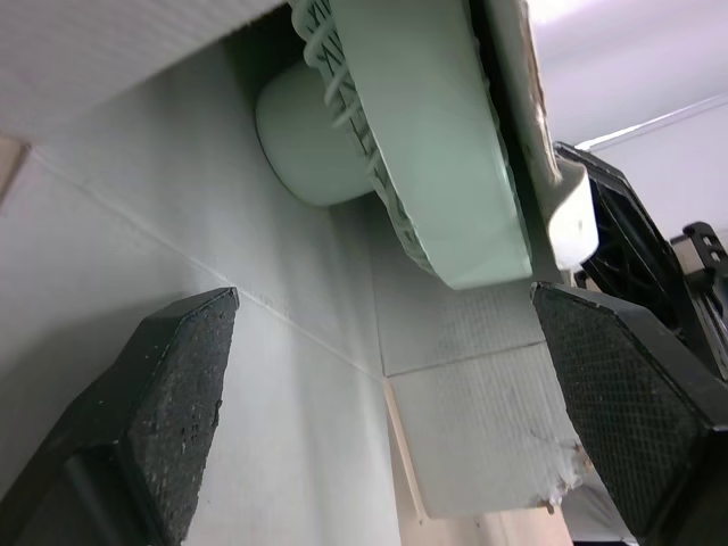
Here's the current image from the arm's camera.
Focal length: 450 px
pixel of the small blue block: not found
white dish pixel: not in the image
true distance the spot at column 255, row 272 to the spot at column 298, row 444: 2.0 inches
the pale green fan near column 432, row 148 depth from viewpoint: 3.4 inches
